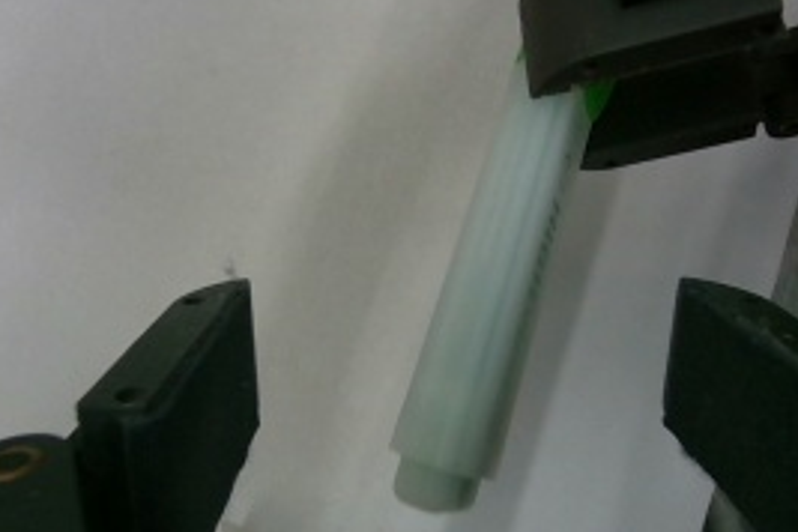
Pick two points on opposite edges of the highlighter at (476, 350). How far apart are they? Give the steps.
True span ≈ 7.3 cm
Opposite edges: (426, 508), (559, 95)
Apparent span = √((559 - 426)² + (508 - 95)²) = 434 px
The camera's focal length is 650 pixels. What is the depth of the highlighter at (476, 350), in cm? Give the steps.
Distance from the camera = focal length · true span / apparent span = 650 · 7.3 / 434 = 10.9 cm
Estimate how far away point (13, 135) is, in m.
0.195
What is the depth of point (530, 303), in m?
0.109
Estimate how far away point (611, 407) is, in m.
0.180
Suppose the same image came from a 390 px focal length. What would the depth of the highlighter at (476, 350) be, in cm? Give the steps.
Distance from the camera = focal length · true span / apparent span = 390 · 7.3 / 434 = 6.6 cm
